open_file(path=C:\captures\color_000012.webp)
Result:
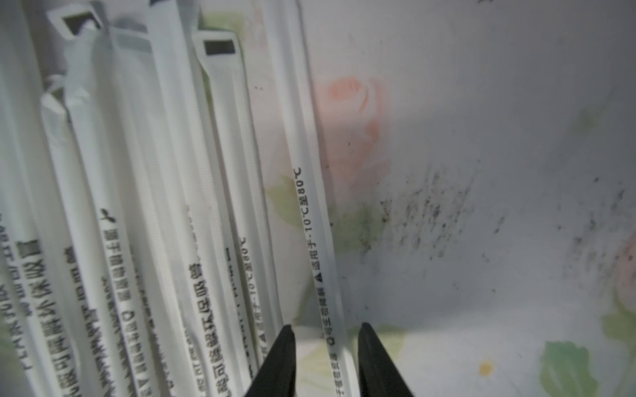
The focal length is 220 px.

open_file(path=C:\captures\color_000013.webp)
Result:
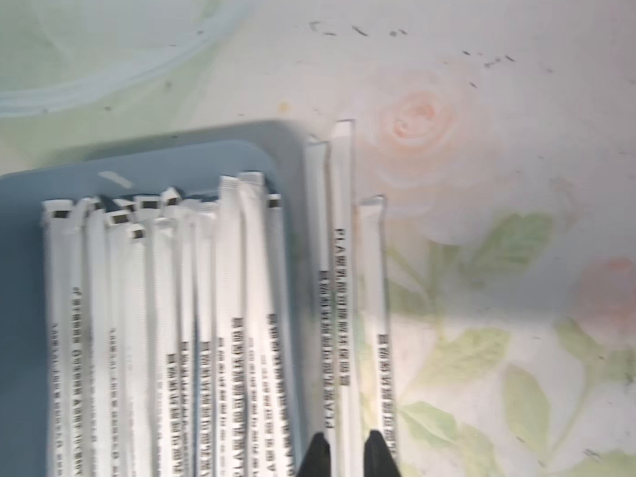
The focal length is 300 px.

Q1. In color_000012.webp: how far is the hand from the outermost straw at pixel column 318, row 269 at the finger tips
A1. Approx. 2.4 cm.

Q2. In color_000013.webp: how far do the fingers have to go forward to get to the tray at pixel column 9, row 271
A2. Approx. 10.7 cm.

